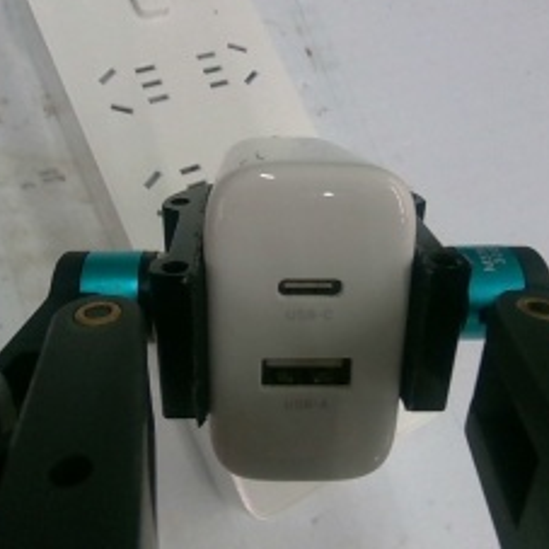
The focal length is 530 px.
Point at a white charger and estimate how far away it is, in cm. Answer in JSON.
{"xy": [313, 216], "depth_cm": 8.6}
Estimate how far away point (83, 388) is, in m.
0.063
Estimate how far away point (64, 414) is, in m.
0.059
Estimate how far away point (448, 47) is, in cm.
28.9
